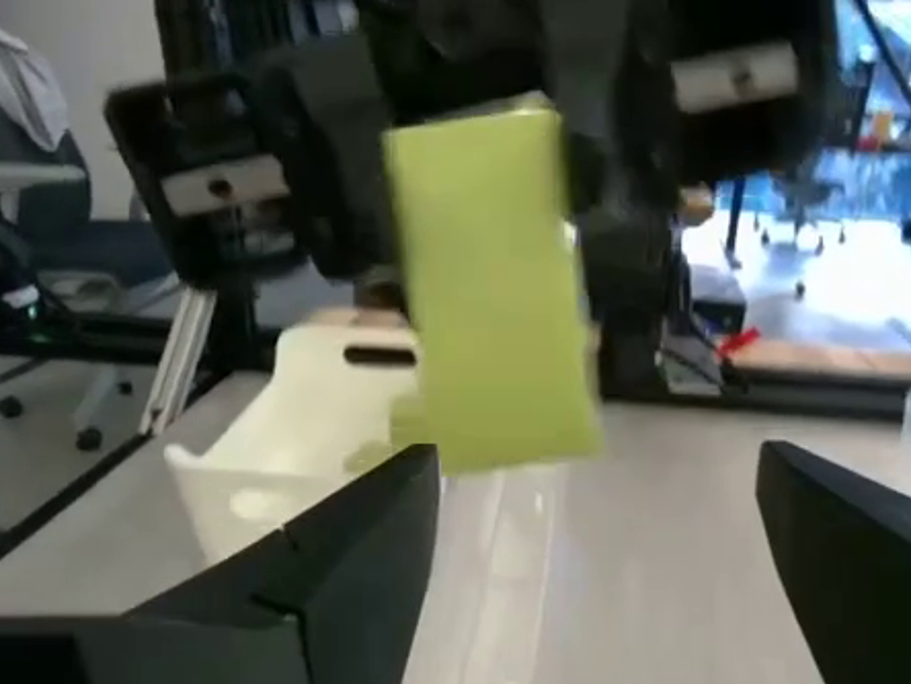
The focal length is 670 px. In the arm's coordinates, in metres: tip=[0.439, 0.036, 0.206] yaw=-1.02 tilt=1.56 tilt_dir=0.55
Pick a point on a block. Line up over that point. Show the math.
Block: pixel (491, 284)
Spot straight below the gripper: below the image
Error right in the image ≈ -0.022 m
Error up in the image ≈ 0.016 m
Image right, in the arm's axes = (cos(yaw), sin(yaw)) = (cos(-1.02), sin(-1.02)) = (0.523, -0.852)
Image up, in the arm's axes = (-sin(yaw), cos(yaw)) = (0.852, 0.523)
Move = error right × image right + error up × image up = -0.022 × (0.523, -0.852) + 0.016 × (0.852, 0.523) = (0.002, 0.027) m
Target = tip + move = (0.439, 0.036) + (0.002, 0.027) = (0.441, 0.063) m
Distance to move = √(0.002² + 0.027²) = 0.027 m
Lined up to begin with (within 0.02 m)? 0.027 ≥ 0.02, so no
